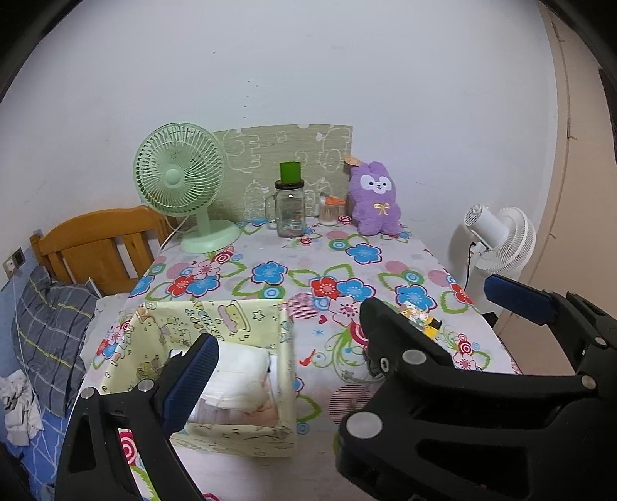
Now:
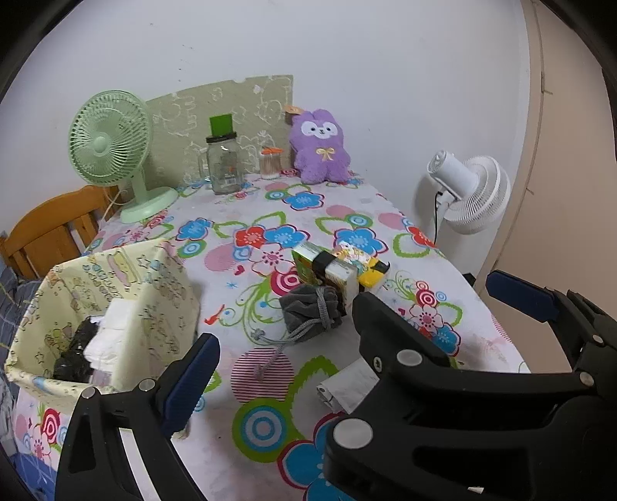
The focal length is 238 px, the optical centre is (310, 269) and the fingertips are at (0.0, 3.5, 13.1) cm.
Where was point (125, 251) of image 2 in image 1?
[240, 305]
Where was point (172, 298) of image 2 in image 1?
[290, 349]
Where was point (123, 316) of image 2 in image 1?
[238, 360]
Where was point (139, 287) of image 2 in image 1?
[246, 335]
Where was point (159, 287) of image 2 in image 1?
[289, 343]
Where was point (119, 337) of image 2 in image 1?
[241, 379]
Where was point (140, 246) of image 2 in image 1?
[259, 304]
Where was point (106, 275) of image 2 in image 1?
[212, 321]
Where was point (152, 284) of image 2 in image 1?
[287, 342]
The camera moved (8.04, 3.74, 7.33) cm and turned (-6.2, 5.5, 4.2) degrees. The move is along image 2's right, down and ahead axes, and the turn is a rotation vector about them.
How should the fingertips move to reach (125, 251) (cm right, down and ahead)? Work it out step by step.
Match in image 1: (240, 305)
Lens distortion: too large to triangulate
Depth ≈ 18.1 cm
Right of the camera ≈ -18.3 cm
Down from the camera ≈ -1.8 cm
Offset = (right, down, depth) − fingertips = (-18.3, -1.8, 18.1) − (0.0, 3.5, 13.1) = (-18.3, -5.3, 5.0) cm
If I closed now, would that point be between the fingertips? no
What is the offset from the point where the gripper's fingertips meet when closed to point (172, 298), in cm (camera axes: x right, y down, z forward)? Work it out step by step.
Match in image 1: (290, 349)
Lens distortion: too large to triangulate
Depth ≈ 18.0 cm
Right of the camera ≈ -12.0 cm
Down from the camera ≈ 2.5 cm
Offset = (right, down, depth) − fingertips = (-12.0, 2.5, 18.0) − (0.0, 3.5, 13.1) = (-12.0, -1.0, 4.9) cm
If I closed now, would that point be between the fingertips? no
